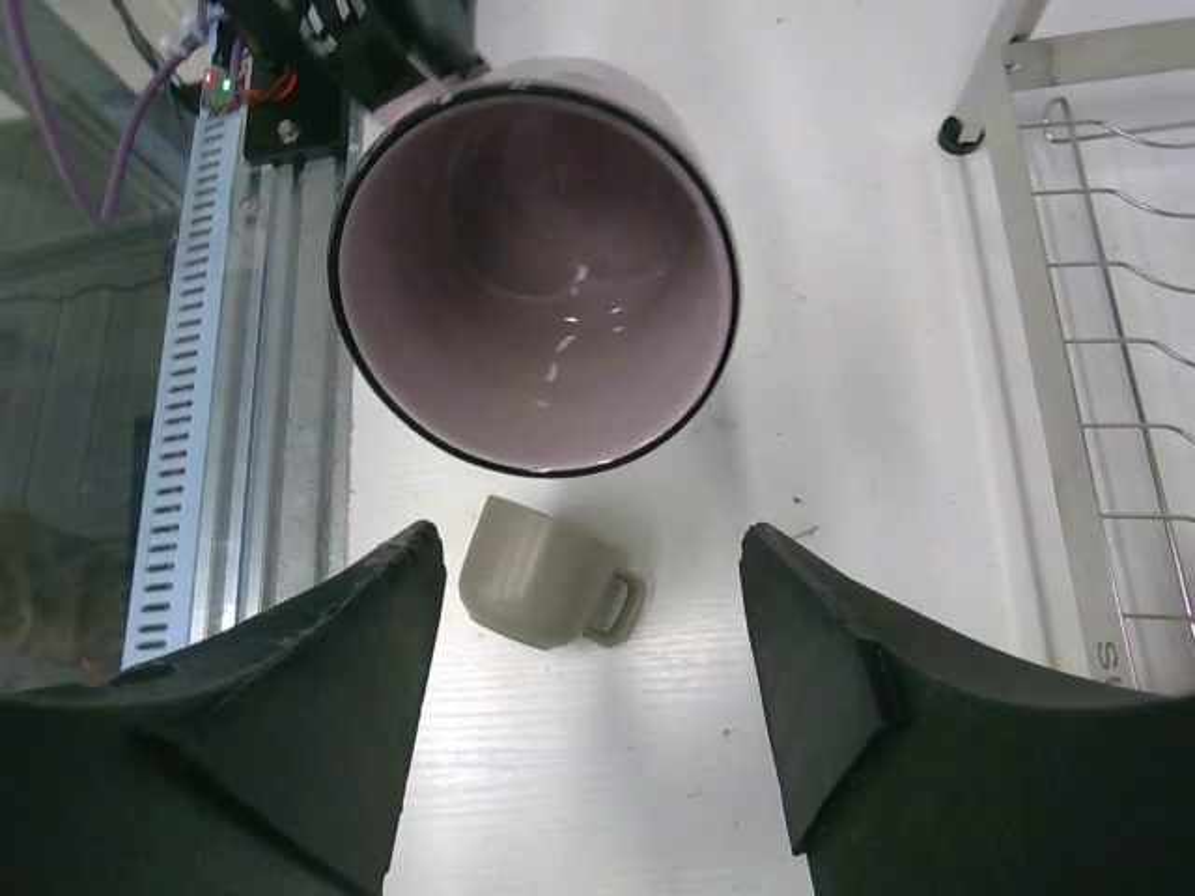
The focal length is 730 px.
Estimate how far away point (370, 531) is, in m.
0.383
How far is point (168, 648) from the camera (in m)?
0.385
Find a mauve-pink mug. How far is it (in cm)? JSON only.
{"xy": [533, 269], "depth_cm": 21.3}
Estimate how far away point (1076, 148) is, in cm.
38.3
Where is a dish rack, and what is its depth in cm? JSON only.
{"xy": [1096, 262], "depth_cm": 36.3}
